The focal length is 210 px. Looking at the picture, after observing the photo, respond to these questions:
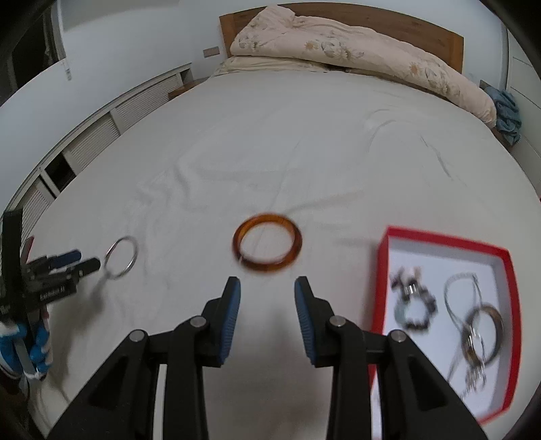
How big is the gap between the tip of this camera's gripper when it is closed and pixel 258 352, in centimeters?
8.3

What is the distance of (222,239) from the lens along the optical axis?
245 millimetres

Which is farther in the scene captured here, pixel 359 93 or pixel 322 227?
pixel 359 93

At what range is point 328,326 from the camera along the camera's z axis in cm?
7.6

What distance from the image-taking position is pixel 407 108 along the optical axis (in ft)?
1.588

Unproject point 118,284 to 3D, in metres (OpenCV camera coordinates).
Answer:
(-0.201, 0.076, 0.220)

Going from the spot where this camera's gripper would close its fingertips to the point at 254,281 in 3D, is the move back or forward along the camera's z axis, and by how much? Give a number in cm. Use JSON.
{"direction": "forward", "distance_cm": 7.9}

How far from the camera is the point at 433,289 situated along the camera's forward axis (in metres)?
0.165

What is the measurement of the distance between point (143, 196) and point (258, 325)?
0.305 meters

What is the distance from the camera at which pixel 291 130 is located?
399 millimetres

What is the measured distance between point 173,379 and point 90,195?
56.0 centimetres

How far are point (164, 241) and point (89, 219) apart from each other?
10.00 inches

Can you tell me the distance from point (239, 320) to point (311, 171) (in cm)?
23.3

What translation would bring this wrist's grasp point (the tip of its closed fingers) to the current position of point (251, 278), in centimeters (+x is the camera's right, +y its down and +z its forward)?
(-1.8, 1.6, 8.1)

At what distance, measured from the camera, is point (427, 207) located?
236 millimetres

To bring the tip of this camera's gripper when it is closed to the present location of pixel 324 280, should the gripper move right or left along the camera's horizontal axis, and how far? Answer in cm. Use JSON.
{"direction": "right", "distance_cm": 5.5}

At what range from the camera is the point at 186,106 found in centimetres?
67.4

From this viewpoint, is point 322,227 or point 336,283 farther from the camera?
point 322,227

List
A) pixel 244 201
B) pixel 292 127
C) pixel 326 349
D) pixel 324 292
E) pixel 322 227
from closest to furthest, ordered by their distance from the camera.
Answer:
pixel 326 349 < pixel 324 292 < pixel 322 227 < pixel 244 201 < pixel 292 127

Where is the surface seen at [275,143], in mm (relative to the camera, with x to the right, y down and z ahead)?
(15, -160, 371)

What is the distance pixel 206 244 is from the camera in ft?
0.802

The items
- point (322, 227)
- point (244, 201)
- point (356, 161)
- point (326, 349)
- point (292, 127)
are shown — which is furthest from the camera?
point (292, 127)

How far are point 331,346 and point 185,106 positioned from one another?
2.910 feet

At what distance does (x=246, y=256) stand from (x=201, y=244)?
0.201 ft

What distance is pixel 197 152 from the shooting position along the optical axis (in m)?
0.391

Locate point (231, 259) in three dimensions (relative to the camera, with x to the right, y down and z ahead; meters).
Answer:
(-0.040, 0.035, 0.228)

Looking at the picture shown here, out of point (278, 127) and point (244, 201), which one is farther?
point (278, 127)
